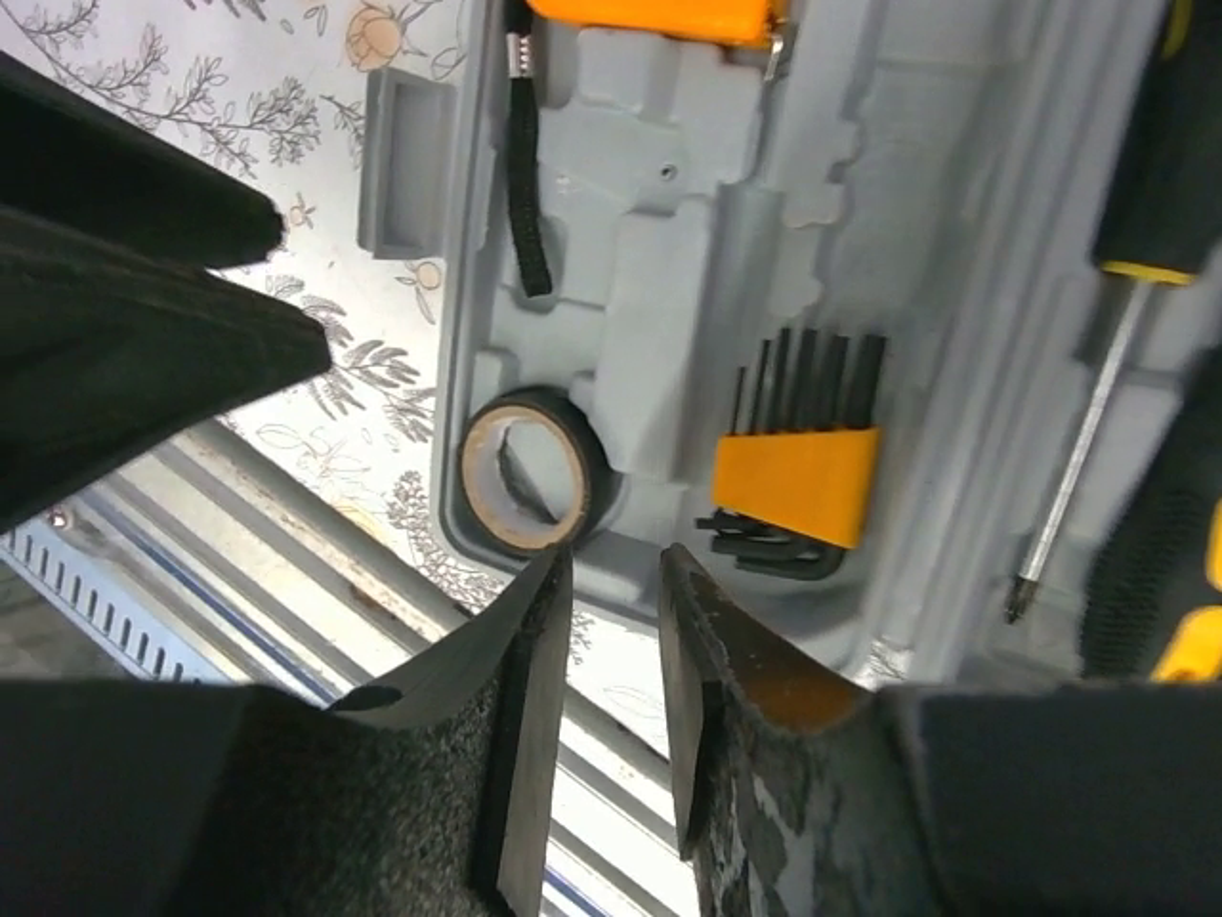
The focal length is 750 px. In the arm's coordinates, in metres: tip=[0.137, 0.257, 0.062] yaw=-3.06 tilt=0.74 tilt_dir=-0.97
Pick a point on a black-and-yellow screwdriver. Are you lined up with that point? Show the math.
Black-and-yellow screwdriver: pixel (1159, 228)
Going straight down, the gripper lands at: (697, 494)
Error right in the picture ~ 0.088 m
Error up in the picture ~ 0.062 m
Picture right, in the arm's axes = (cos(yaw), sin(yaw)) = (cos(-3.06), sin(-3.06)) = (-0.997, -0.082)
Picture up, in the arm's axes = (-sin(yaw), cos(yaw)) = (0.082, -0.997)
Move = error right * picture right + error up * picture up = 0.088 * (-0.997, -0.082) + 0.062 * (0.082, -0.997) = (-0.083, -0.069) m
Goal = tip + move = (0.137, 0.257) + (-0.083, -0.069) = (0.054, 0.188) m
Length of the move = sqrt((-0.083)**2 + (-0.069)**2) = 0.108 m
Lined up (within 0.02 m)? 0.108 >= 0.02, so no
